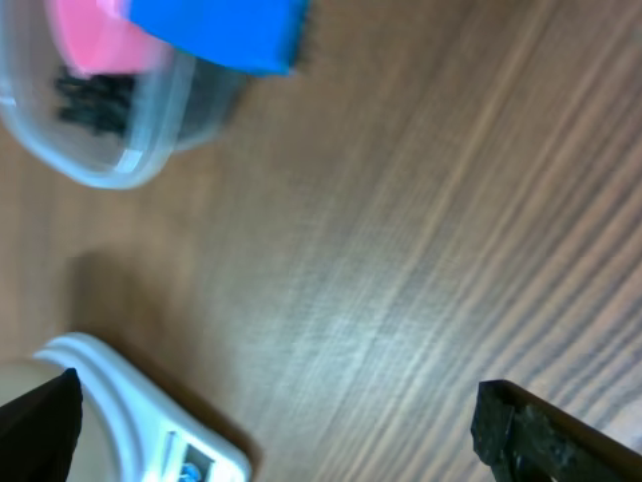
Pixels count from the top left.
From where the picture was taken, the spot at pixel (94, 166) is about nineteen centimetres away.
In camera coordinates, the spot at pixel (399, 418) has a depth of twenty-three centimetres.
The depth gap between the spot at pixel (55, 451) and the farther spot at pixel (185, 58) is eight centimetres.
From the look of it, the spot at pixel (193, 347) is thirty centimetres from the camera.
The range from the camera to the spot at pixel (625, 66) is fifteen centimetres.
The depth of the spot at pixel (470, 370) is twenty-one centimetres.
